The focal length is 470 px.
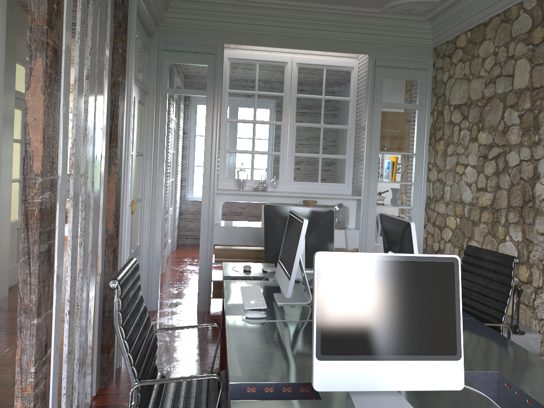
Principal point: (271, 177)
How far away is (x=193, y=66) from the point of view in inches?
183

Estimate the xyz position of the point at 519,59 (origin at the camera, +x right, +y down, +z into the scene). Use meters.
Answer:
(1.82, -0.86, 3.45)

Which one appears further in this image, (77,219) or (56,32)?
(77,219)

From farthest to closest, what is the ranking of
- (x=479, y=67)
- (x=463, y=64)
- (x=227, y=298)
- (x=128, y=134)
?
(x=463, y=64), (x=479, y=67), (x=128, y=134), (x=227, y=298)

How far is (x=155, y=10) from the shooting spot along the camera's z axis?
414cm

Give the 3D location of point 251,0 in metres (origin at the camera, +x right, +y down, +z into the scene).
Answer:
(-0.19, -1.62, 4.30)

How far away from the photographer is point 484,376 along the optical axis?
180 centimetres

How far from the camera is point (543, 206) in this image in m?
3.14

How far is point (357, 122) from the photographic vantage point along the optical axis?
5.07m

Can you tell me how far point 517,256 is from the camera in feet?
11.2

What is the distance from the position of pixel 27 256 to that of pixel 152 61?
3035mm

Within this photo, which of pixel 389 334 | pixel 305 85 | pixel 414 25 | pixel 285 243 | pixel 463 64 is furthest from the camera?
pixel 305 85

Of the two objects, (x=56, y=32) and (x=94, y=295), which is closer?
(x=56, y=32)

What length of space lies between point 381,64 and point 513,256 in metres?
2.65

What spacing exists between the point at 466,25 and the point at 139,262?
12.0 feet

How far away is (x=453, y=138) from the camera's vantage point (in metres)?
4.39

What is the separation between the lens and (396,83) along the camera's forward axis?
5.95 m

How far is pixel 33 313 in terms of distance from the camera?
173cm

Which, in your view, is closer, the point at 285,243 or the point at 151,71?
the point at 285,243

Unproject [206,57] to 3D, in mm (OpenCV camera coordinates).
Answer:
(-638, -1178, 4614)

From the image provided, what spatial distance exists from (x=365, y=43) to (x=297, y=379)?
3.87 metres

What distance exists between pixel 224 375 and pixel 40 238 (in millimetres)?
1084

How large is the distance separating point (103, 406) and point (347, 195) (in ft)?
9.95
